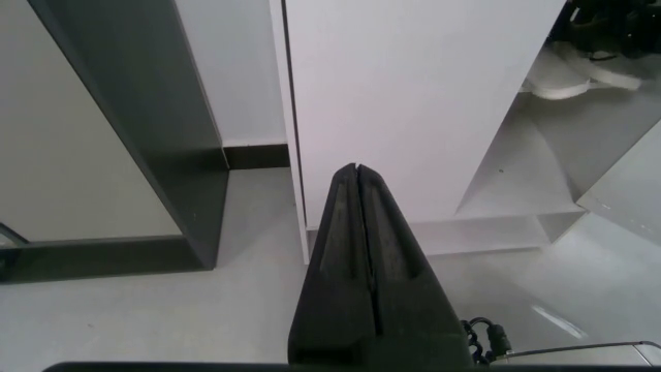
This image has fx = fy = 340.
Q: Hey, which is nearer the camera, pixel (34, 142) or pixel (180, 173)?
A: pixel (34, 142)
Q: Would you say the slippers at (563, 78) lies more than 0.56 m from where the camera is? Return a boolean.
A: false
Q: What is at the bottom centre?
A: It is the black gripper.
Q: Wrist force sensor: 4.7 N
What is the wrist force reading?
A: 4.7 N
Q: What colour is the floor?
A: The floor is grey.
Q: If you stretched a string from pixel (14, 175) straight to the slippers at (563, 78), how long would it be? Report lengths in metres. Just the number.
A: 0.702
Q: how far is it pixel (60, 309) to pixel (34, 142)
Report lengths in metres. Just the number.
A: 0.406
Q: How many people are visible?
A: None are visible.
